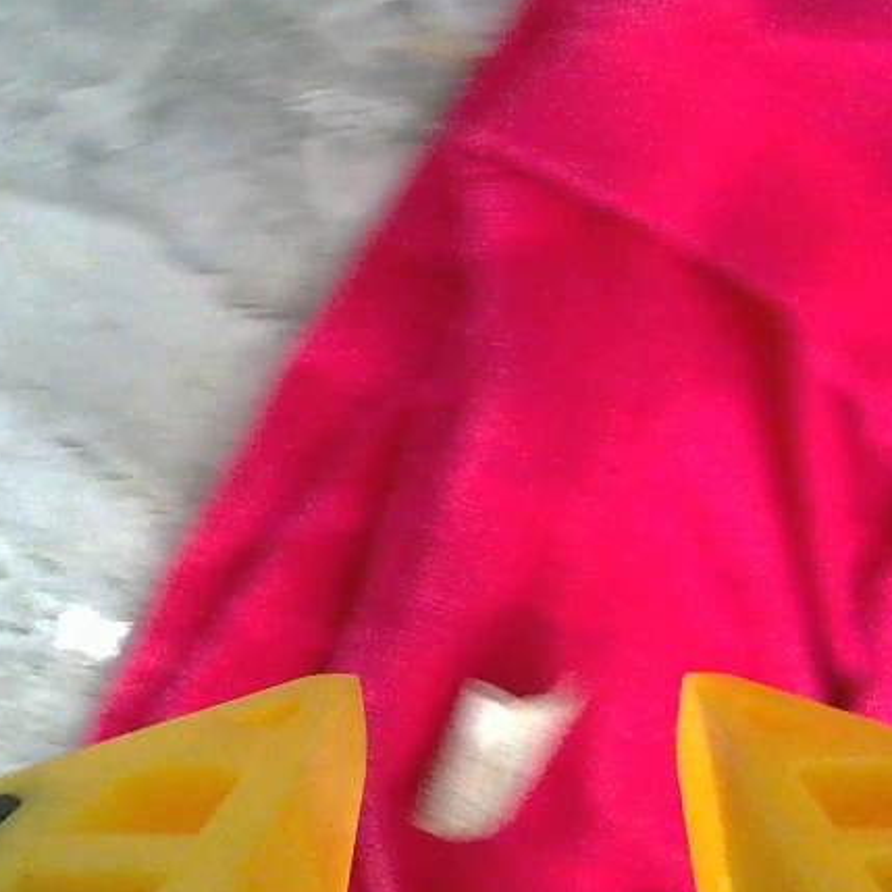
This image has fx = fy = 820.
How far does the TCP still need to travel forward to reach the level of the small white tag? Reply in plain English. -> It's 0.026 m.
gripper-frame offset to the red cloth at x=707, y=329? Reply in plain English. -> Looks like 0.030 m right, 0.027 m up and 0.057 m forward.
how much do i slide the jaws over and up or down so they're lined up on the small white tag
Reply in plain English. -> Correction is 0.003 m left and 0.036 m down.
